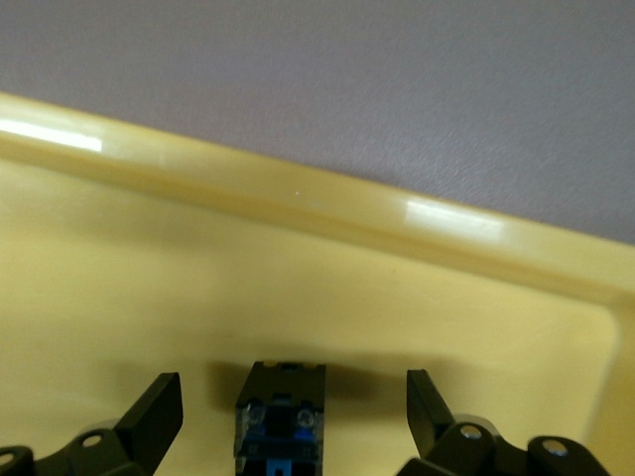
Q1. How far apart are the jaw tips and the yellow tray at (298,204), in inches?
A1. Close to 3.2 inches.

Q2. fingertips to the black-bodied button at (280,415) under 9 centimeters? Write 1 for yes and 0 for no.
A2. 1

